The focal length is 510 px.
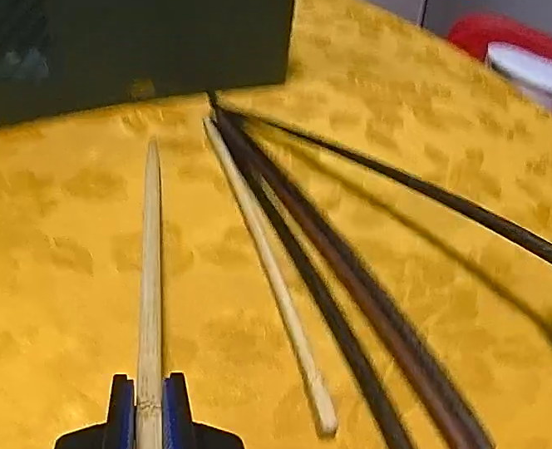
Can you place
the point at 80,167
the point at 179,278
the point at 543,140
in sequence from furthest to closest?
the point at 543,140 > the point at 80,167 > the point at 179,278

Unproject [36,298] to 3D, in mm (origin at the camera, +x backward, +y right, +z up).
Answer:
(-173, -88, -27)

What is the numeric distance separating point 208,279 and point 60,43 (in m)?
0.160

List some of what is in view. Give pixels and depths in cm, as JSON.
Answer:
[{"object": "green holder", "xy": [142, 14], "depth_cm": 26.5}, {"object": "pale chopstick", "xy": [150, 257], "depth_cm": 19.1}]

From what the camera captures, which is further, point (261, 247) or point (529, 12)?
point (529, 12)

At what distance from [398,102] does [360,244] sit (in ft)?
0.566

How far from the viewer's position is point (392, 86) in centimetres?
38.5

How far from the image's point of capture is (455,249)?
0.239 meters

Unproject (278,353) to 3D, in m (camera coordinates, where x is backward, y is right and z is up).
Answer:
(-0.175, 0.002, -0.044)

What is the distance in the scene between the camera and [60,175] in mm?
236

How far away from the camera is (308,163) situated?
0.901 ft

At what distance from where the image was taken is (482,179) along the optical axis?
29.7 centimetres

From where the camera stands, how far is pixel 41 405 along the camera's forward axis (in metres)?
0.141

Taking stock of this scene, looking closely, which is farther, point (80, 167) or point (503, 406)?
point (80, 167)

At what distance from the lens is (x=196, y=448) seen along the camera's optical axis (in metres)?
0.091

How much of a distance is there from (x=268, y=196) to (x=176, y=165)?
0.051 m

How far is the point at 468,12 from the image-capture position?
2015mm

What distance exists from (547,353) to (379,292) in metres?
0.084
